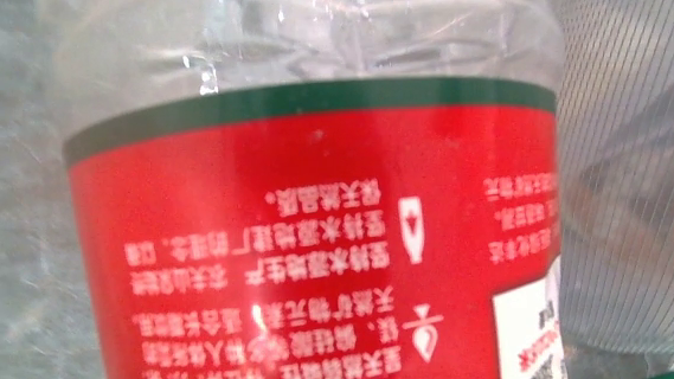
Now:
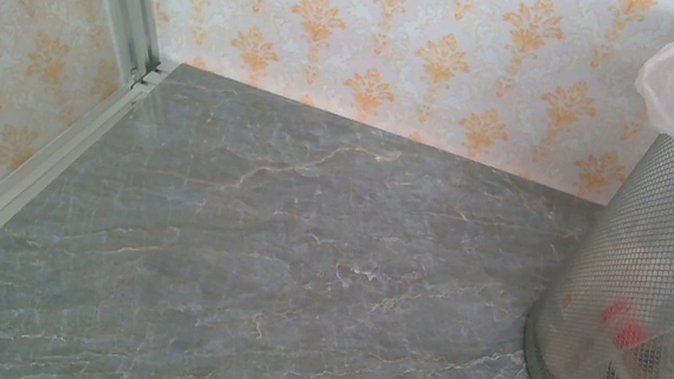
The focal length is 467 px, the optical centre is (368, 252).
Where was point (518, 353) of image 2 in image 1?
hidden
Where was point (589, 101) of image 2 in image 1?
out of view
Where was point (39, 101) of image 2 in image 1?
out of view
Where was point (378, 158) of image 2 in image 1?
out of view
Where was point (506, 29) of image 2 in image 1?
out of view
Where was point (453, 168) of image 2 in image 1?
out of view
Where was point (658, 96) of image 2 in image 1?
out of view
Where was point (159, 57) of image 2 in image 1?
out of view
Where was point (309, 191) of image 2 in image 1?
out of view
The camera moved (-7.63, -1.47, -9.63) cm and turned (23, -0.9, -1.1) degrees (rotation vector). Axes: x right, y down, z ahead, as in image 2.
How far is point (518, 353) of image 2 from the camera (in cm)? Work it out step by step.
Match in image 1: hidden, so can't triangulate
Depth by eye ~ 40.3 cm
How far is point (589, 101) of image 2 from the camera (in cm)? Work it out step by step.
Match in image 1: out of view, so can't triangulate
Depth by eye ~ 48.8 cm
